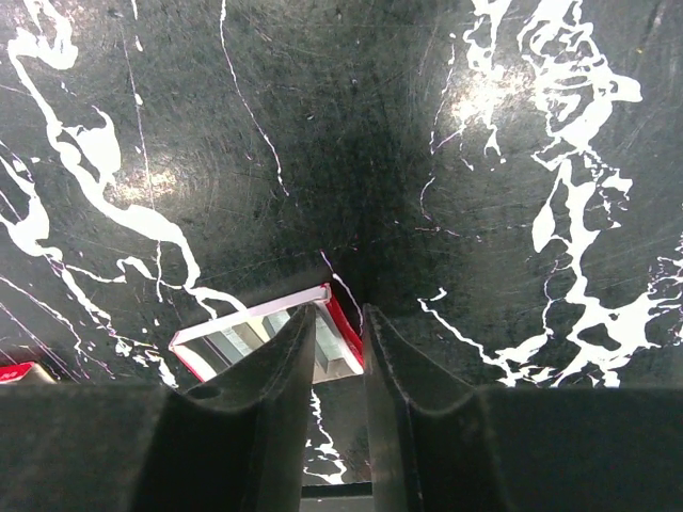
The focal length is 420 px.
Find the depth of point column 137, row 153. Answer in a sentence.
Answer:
Point column 137, row 153 lies at roughly 12.7 cm from the camera.
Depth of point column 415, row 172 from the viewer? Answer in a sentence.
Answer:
The scene depth at point column 415, row 172 is 12.2 cm.
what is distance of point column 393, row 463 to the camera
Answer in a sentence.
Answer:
From the lens, point column 393, row 463 is about 6.1 cm away.
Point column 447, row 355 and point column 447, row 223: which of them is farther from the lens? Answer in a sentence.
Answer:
Checking point column 447, row 355 against point column 447, row 223, the farther from the camera turns out to be point column 447, row 355.
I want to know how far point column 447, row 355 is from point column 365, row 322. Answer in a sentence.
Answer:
Measured in 3D, the distance from point column 447, row 355 to point column 365, row 322 is 5.2 cm.
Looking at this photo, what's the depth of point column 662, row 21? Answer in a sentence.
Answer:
Judging by eye, point column 662, row 21 is 9.6 cm from the camera.
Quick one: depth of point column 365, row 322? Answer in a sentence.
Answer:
In camera coordinates, point column 365, row 322 has a depth of 13.0 cm.
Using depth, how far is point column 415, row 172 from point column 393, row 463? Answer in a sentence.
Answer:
The segment joining point column 415, row 172 and point column 393, row 463 has a length of 8.4 cm.
